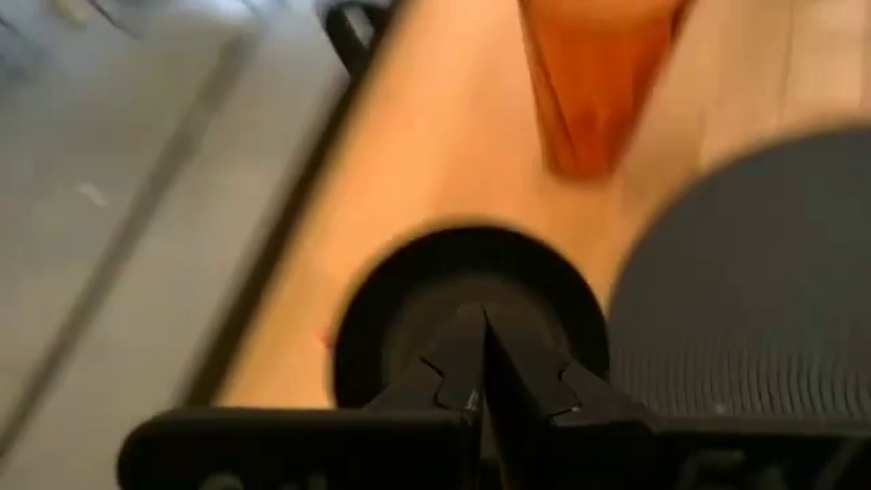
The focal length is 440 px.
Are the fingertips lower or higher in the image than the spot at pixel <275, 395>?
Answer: In the image, the fingertips appear higher than the spot at pixel <275, 395>.
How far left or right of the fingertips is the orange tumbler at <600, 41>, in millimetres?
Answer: Just about 69 millimetres to the right.
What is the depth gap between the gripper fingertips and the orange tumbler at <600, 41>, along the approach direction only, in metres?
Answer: Estimated 0.141 metres.
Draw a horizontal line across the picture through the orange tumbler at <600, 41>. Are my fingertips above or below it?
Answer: In the picture, the fingertips are below the orange tumbler at <600, 41>.
